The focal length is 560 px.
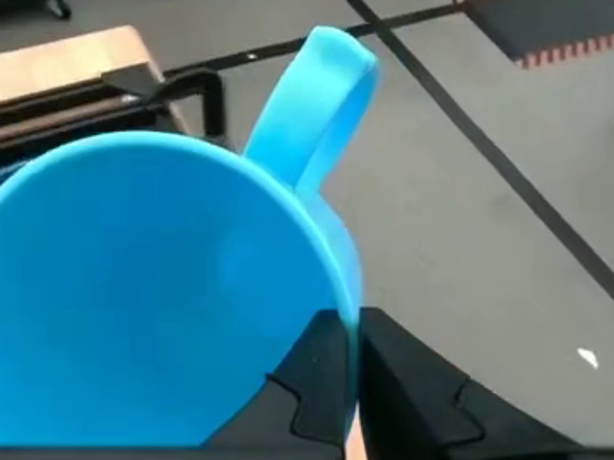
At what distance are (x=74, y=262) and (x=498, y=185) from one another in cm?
176.7

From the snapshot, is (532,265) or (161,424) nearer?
(161,424)

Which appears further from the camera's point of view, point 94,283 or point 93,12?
point 93,12

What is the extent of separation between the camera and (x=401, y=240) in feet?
5.225

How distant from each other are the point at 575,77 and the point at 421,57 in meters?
0.598

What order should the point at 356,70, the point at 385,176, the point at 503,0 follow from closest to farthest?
the point at 356,70
the point at 385,176
the point at 503,0

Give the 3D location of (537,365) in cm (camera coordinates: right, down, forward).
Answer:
(58.4, 34.2, 140.2)

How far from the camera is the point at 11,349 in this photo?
12.1 cm

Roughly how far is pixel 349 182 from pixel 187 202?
1581 mm

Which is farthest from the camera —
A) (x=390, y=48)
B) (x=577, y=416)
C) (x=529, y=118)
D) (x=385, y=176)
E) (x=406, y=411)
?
(x=390, y=48)

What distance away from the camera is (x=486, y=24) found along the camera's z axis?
228.4cm

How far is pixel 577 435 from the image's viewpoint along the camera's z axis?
130.4 centimetres

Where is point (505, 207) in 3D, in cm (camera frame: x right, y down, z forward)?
(60.7, -6.8, 170.5)

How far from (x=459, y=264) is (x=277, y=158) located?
152.0 centimetres

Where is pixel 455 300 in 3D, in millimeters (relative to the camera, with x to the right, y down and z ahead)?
(399, 189, 1490)

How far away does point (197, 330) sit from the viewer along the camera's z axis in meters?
0.150

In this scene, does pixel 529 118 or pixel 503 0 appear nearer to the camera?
pixel 529 118

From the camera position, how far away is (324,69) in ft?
0.367

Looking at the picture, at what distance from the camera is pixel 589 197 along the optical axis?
1770mm

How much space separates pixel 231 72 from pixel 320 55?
1951mm

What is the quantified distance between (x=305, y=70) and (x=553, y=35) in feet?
8.261

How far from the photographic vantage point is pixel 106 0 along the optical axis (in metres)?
2.151

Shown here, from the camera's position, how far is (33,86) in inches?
25.63
